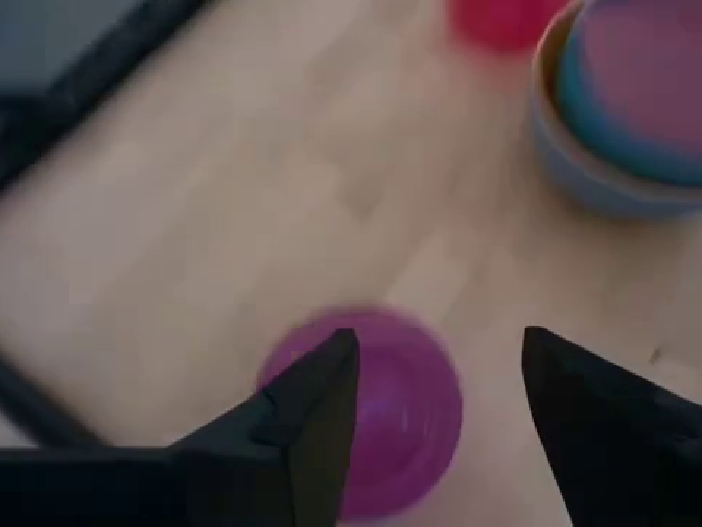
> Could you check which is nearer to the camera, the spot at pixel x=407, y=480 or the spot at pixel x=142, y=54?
the spot at pixel x=407, y=480
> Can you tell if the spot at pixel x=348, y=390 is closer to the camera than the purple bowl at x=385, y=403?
yes
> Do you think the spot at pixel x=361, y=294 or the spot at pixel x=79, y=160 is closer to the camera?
the spot at pixel x=361, y=294
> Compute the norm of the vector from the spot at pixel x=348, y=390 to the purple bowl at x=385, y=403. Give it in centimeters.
22.4 cm
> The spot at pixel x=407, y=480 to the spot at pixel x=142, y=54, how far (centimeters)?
41.6 cm
